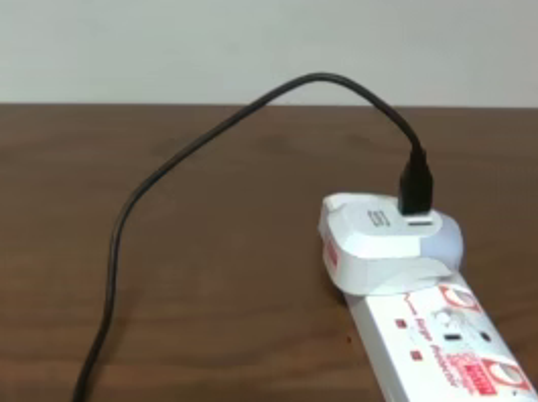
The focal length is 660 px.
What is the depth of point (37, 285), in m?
0.39
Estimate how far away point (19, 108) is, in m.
0.60
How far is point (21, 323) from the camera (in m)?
0.36
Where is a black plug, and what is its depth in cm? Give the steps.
Position in the image: (417, 177)
Edges: (413, 214), (419, 146)
Span in pixels = √((419 − 413)² + (214 − 146)²) = 68 px
Physical span ≈ 3.6 cm
Distance = focal length × physical span ÷ span in pixels = 660 × 3.6 ÷ 68 = 34.9 cm
